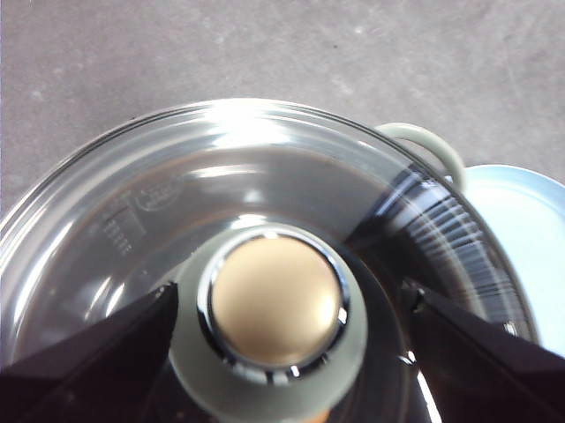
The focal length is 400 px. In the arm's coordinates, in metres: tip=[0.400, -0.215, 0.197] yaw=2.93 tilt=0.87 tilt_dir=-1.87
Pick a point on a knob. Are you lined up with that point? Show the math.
Knob: pixel (269, 322)
Going straight down, the gripper lands at: (288, 292)
Error right in the image ≈ -0.006 m
Error up in the image ≈ -0.013 m
Image right, in the arm's axes = (cos(yaw), sin(yaw)) = (cos(2.93), sin(2.93)) = (-0.978, 0.210)
Image up, in the arm's axes = (-sin(yaw), cos(yaw)) = (-0.210, -0.978)
Move = error right × image right + error up × image up = -0.006 × (-0.978, 0.210) + (-0.013) × (-0.210, -0.978) = (0.009, 0.011) m
Target = tip + move = (0.400, -0.215) + (0.009, 0.011) = (0.409, -0.204) m
Length of the move = √(0.009² + 0.011²) = 0.014 m
Lined up (within 0.02 m)? 0.014 < 0.02, so yes
